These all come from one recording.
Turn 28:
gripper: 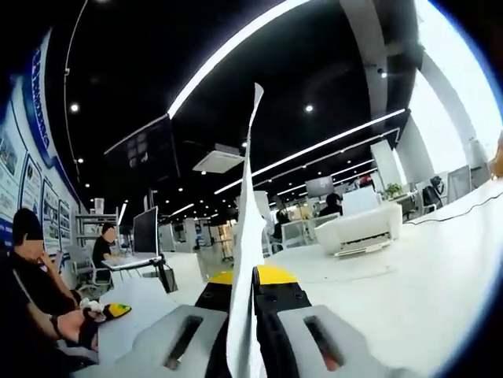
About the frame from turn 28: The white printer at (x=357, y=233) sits 2.0 ft from the camera.
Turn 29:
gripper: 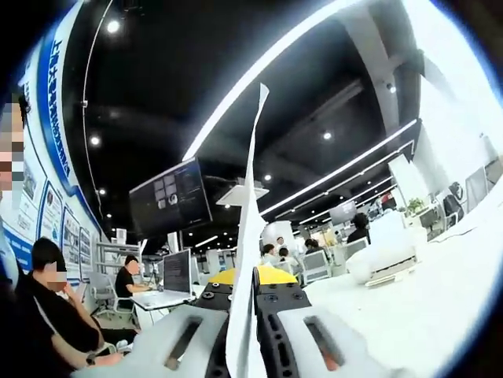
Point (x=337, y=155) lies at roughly 11.4 ft from the camera.
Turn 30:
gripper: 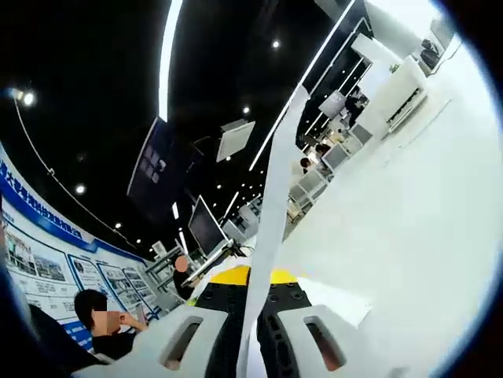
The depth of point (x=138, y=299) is 6.6 ft.
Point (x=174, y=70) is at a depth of 5.1 ft.
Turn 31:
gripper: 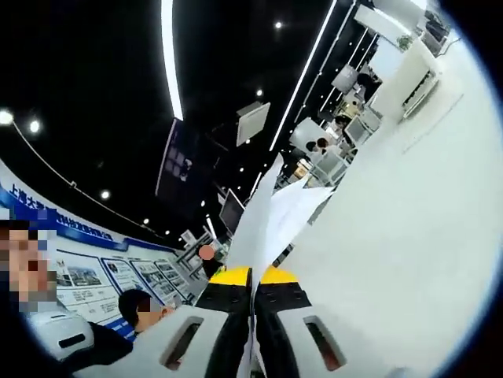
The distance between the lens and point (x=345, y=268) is 0.8 ft.
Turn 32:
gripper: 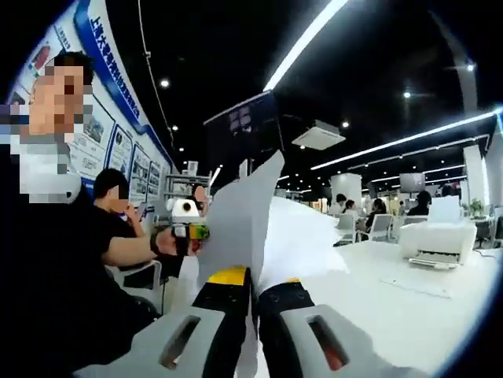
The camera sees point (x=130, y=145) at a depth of 6.5 ft.
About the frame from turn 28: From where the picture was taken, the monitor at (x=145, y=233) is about 2.3 ft away.
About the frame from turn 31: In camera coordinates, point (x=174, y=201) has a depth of 3.3 ft.
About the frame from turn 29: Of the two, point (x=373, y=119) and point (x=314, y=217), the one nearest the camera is point (x=373, y=119).
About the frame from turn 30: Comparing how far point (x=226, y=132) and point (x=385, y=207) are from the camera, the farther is point (x=226, y=132).
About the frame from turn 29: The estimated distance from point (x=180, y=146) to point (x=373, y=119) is 12.5 ft.
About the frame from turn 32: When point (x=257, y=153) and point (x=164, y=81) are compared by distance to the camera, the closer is point (x=257, y=153).
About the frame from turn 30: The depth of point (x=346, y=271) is 0.6 ft.
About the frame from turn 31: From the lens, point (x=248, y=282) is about 0.3 ft away.
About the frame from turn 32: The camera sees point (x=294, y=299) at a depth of 0.2 ft.
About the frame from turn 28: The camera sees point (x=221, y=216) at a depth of 15.5 ft.
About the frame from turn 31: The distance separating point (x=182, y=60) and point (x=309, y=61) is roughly 10.0 ft.
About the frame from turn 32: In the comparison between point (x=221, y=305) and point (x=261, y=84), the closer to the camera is point (x=221, y=305).
